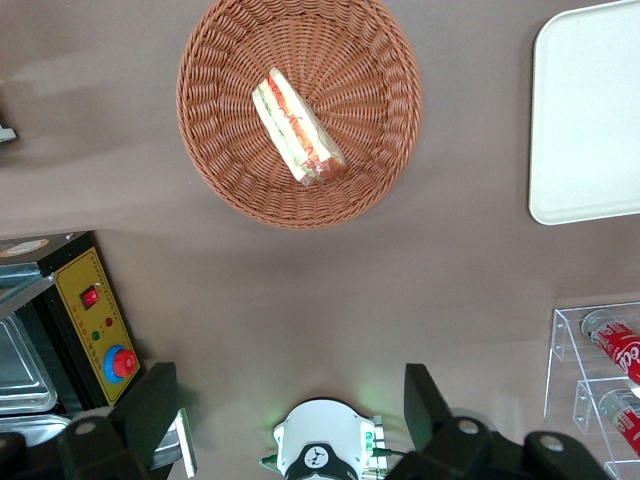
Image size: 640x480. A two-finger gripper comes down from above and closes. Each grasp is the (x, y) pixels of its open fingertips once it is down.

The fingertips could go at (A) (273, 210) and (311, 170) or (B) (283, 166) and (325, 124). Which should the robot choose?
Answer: B

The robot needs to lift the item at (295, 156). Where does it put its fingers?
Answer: [[268, 163], [326, 108]]

